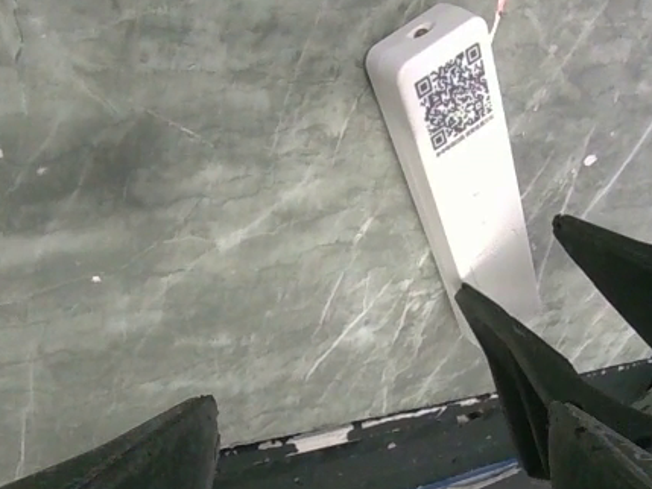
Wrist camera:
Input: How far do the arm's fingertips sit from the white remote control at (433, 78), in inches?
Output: Close to 4.2 in.
